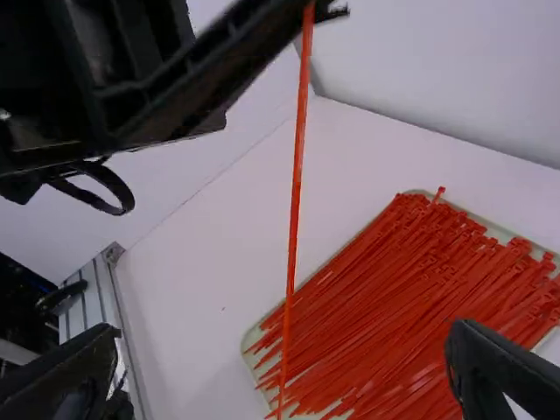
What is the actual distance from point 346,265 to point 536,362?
17.63 inches

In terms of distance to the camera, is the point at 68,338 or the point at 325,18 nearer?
the point at 325,18

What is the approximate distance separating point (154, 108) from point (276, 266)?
49.9cm

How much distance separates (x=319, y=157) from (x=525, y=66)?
371mm

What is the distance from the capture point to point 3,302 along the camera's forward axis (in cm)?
143.5

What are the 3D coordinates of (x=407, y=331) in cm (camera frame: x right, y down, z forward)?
(15.1, 14.1, 41.0)

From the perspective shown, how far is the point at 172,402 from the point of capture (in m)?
0.490

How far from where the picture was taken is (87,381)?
81mm

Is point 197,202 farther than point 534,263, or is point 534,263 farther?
point 197,202

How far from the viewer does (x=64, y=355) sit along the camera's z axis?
0.241 feet

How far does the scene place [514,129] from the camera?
0.518m

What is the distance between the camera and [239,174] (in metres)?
0.807

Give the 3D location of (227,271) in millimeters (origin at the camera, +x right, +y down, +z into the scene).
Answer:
(-95, 103, 616)

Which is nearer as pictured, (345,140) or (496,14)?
(496,14)

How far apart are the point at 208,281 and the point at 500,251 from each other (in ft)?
1.495

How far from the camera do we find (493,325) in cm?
37.4

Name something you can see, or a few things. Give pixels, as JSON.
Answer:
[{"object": "tie", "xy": [297, 193]}]

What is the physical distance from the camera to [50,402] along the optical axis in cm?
6.9
